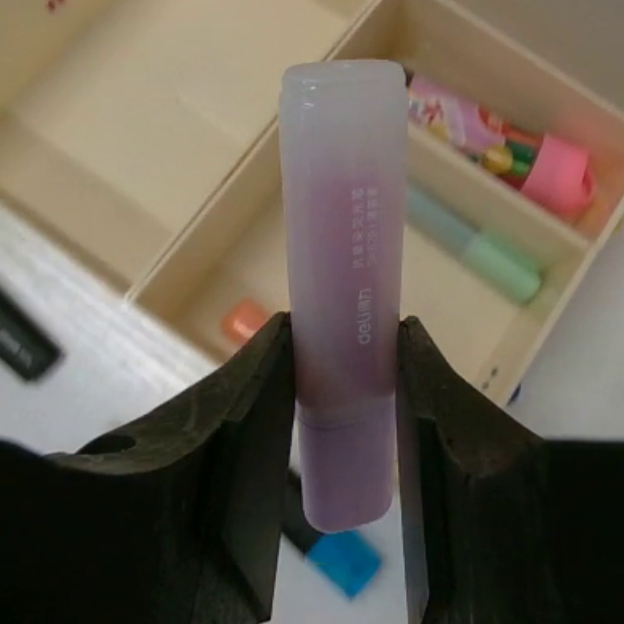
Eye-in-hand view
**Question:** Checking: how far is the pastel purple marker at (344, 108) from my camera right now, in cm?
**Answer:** 10.8 cm

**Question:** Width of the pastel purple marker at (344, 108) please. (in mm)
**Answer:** 22 mm

